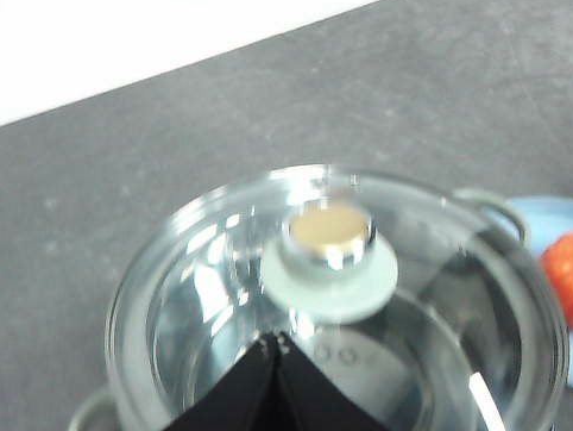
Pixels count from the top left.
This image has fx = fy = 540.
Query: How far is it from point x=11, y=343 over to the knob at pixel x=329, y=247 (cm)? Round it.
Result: roughly 34cm
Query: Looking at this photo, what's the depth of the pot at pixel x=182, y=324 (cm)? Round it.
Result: roughly 33cm
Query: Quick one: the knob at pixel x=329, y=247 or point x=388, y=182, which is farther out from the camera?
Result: point x=388, y=182
